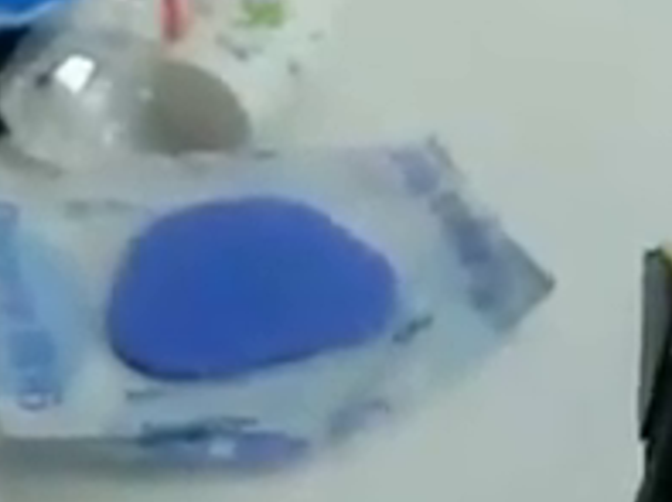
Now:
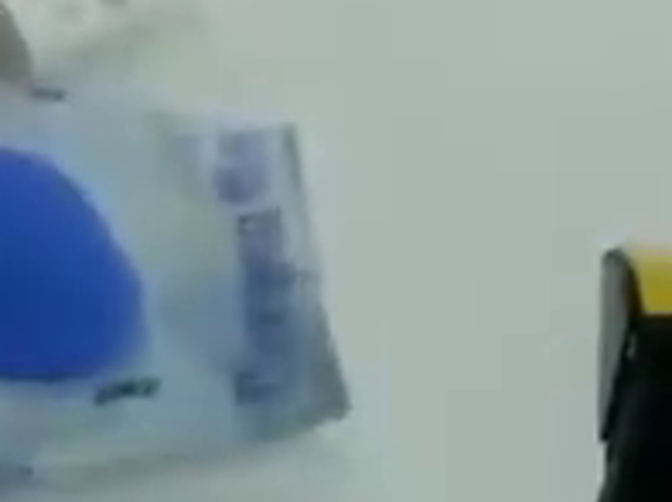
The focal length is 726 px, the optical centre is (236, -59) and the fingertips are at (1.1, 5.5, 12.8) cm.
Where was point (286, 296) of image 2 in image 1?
[485, 238]
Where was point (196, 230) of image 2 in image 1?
[407, 218]
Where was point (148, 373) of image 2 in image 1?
[420, 313]
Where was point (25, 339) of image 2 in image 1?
[327, 321]
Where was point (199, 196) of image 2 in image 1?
[399, 196]
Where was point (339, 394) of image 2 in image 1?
[543, 278]
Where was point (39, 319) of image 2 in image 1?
[330, 305]
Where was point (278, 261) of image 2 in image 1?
[469, 219]
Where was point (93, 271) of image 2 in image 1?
[354, 263]
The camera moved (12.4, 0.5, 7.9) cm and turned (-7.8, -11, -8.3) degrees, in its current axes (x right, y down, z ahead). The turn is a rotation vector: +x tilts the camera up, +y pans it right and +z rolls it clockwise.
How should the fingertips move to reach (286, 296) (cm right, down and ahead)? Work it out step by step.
In image 1: (485, 238)
Lens distortion: too large to triangulate
Estimated depth ≈ 18.4 cm
Right of the camera ≈ 1.4 cm
Down from the camera ≈ 9.8 cm
From the fingertips = (right, down, depth) - fingertips = (1.4, 9.8, 18.4) - (1.1, 5.5, 12.8) = (0.3, 4.3, 5.6) cm
Between the fingers? no
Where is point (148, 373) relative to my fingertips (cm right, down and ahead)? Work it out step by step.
In image 1: (420, 313)
Lens distortion: too large to triangulate
Estimated depth ≈ 17.0 cm
Right of the camera ≈ -2.4 cm
Down from the camera ≈ 11.7 cm
From the fingertips = (right, down, depth) - fingertips = (-2.4, 11.7, 17.0) - (1.1, 5.5, 12.8) = (-3.5, 6.2, 4.2) cm
Between the fingers? no
